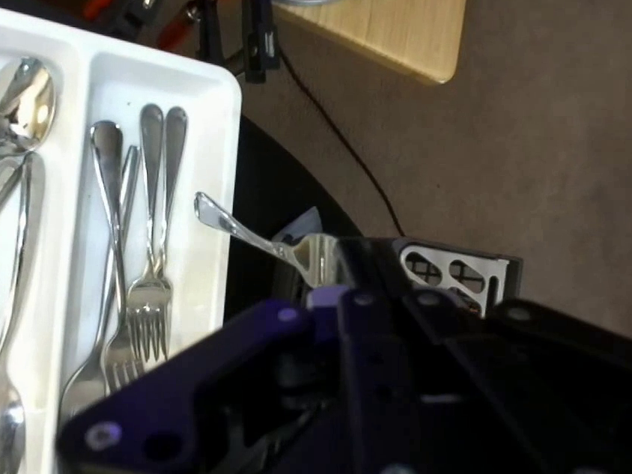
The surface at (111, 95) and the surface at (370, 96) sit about 46.0in from each other.
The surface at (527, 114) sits 71.8in from the camera.
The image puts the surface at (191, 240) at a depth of 14.4in.
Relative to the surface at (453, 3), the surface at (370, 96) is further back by 34.6in.
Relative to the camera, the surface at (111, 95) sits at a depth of 13.4in.
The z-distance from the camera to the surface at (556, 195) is 75.8in.
